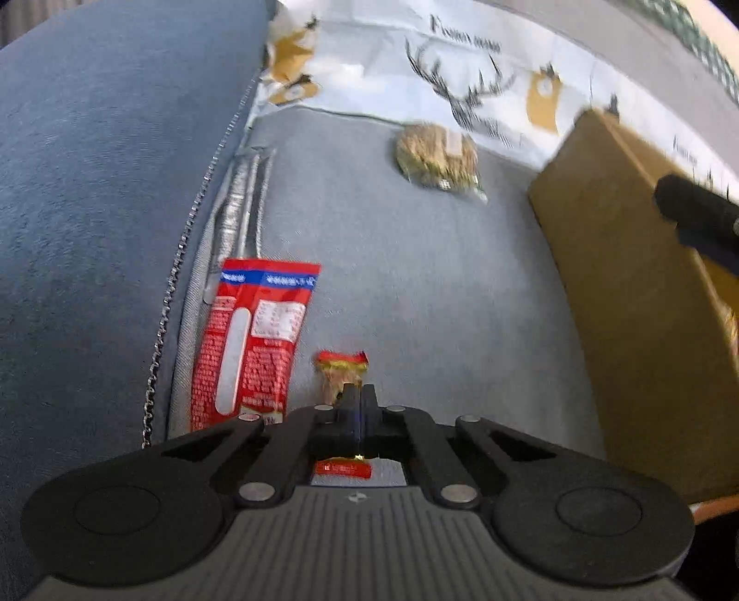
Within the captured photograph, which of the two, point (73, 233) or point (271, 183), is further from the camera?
point (271, 183)

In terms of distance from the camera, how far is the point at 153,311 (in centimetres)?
13.6

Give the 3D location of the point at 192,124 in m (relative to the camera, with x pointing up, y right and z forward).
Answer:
(0.103, -0.092, 0.154)

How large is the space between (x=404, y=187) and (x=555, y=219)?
155mm

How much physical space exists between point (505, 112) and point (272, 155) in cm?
37.7

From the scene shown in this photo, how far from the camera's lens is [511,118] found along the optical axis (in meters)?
0.427

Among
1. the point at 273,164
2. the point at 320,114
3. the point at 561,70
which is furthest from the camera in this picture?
the point at 561,70

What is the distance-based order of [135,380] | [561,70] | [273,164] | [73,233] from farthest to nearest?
1. [561,70]
2. [273,164]
3. [135,380]
4. [73,233]

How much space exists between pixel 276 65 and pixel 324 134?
0.171 m

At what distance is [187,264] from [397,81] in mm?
396

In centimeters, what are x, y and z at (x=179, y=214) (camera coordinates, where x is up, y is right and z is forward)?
(5.1, -9.7, 16.2)

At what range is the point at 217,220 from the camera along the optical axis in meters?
0.226

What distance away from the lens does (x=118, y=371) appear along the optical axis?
0.101m

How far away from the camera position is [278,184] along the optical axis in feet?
0.842

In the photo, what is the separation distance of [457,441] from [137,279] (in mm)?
130

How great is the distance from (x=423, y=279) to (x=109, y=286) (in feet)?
0.632

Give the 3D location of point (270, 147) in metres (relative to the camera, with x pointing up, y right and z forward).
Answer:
(0.148, -0.081, 0.281)

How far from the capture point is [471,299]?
0.238m

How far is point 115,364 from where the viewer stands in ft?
0.326

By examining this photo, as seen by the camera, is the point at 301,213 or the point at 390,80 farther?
the point at 390,80

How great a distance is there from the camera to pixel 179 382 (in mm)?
163

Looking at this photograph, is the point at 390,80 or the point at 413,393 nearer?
the point at 413,393

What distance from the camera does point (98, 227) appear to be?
3.43 inches
